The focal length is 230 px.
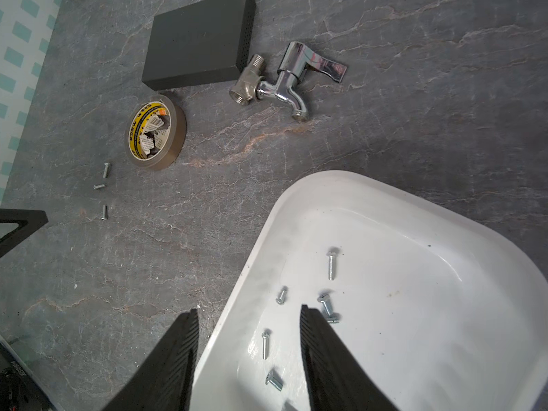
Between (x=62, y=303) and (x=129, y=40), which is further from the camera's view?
(x=129, y=40)

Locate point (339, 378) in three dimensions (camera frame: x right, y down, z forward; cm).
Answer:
(1.8, 4.5, 6.8)

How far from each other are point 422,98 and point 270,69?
0.163 metres

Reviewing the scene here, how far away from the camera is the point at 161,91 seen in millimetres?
334

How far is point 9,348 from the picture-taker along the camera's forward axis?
37.0cm

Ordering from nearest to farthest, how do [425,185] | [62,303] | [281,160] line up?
[425,185], [281,160], [62,303]

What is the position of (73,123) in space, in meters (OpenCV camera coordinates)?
(-0.392, -0.149, 0.404)

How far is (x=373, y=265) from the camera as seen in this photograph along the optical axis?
21.4 centimetres

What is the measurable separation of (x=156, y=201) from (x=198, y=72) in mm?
171

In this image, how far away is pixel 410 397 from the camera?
196 mm

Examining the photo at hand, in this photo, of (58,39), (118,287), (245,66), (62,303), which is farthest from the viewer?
(58,39)

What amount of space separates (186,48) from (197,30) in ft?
0.083

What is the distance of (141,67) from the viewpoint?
1.181 feet

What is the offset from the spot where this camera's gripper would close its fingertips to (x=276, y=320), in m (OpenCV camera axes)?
(0.011, 0.058, 0.137)

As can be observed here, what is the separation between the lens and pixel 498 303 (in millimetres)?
163

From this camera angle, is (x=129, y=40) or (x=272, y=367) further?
(x=129, y=40)

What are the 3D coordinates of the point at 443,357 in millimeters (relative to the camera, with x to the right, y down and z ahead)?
(124, 105, 190)

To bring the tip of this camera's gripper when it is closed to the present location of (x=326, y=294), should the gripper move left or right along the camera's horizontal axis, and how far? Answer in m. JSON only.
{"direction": "right", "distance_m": 0.057}

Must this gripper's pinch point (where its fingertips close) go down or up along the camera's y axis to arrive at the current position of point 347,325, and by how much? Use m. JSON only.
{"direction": "down", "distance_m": 0.050}

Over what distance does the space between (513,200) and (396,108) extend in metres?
0.110

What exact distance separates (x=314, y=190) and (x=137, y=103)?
33.5 cm

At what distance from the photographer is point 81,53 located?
42.9cm

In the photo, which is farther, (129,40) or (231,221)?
(129,40)

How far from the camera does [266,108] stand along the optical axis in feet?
0.894

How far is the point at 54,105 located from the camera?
0.438m

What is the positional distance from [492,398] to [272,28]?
0.360 meters

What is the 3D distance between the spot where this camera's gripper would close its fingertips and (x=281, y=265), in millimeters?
141
